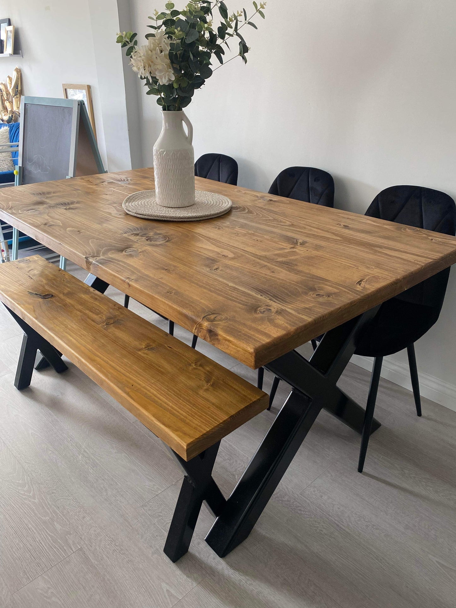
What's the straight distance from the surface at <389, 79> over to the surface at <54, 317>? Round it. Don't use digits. one hundred fifty-one centimetres
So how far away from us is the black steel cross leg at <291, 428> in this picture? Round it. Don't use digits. one hundred eighty-five centimetres
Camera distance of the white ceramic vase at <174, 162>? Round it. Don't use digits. two hundred six centimetres
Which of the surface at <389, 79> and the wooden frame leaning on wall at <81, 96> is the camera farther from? the wooden frame leaning on wall at <81, 96>
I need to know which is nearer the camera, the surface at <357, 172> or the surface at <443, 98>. the surface at <443, 98>
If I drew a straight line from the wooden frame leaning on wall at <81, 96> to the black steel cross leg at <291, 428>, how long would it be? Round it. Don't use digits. three hundred twenty-two centimetres
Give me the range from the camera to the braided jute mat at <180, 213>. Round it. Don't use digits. two hundred eight centimetres
